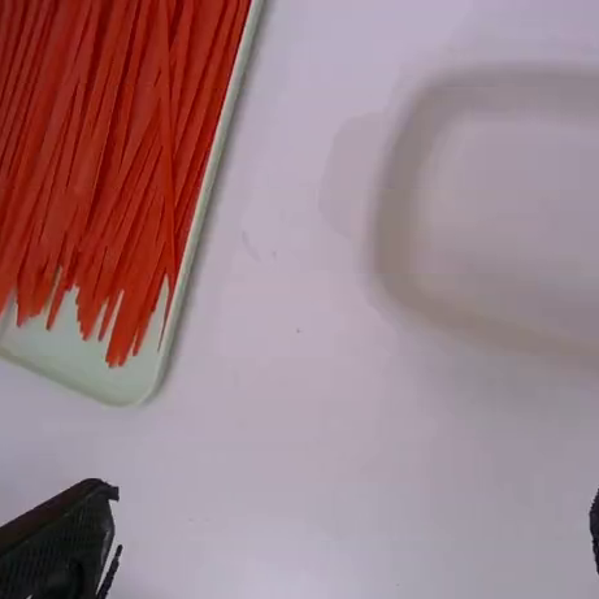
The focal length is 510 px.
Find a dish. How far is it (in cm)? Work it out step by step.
Pixel: (559, 215)
Edges: (559, 353), (592, 74)
Size in the image = √((592 − 559)² + (353 − 74)²) = 281 px
Real size ≈ 14.5 cm
Depth = focal length × real size / size in the image = 510 × 14.5 / 281 = 26.3 cm
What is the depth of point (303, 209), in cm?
30.5
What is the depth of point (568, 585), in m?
0.273
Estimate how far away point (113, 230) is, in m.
0.334
